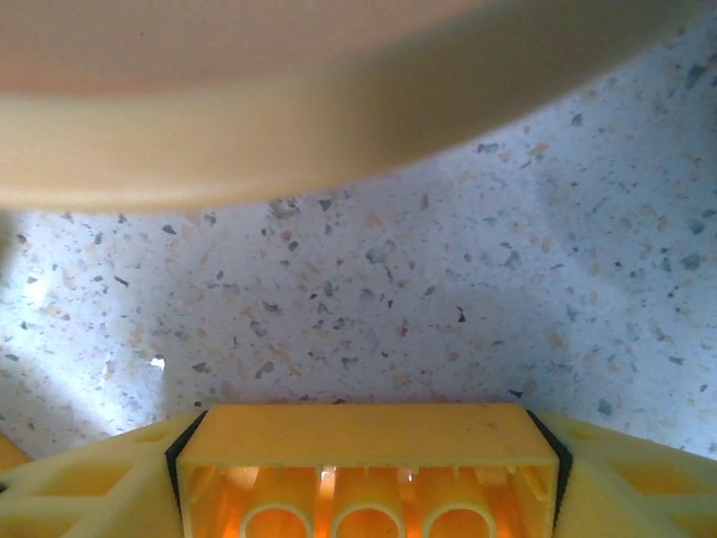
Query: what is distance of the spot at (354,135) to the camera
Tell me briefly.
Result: The depth at the spot at (354,135) is 8.3 cm.
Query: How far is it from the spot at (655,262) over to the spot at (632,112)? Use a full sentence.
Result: The actual distance between the spot at (655,262) and the spot at (632,112) is close to 3.0 cm.
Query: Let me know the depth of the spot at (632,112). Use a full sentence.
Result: The spot at (632,112) has a depth from the camera of 8.2 cm.
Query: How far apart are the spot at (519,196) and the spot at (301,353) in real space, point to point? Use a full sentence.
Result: The distance from the spot at (519,196) to the spot at (301,353) is 5.4 cm.
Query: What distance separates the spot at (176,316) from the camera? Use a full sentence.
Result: From the lens, the spot at (176,316) is about 9.1 cm away.
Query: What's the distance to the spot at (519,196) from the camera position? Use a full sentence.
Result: From where the picture was taken, the spot at (519,196) is about 8.6 cm away.
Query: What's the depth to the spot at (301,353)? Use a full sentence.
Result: In camera coordinates, the spot at (301,353) has a depth of 9.3 cm.
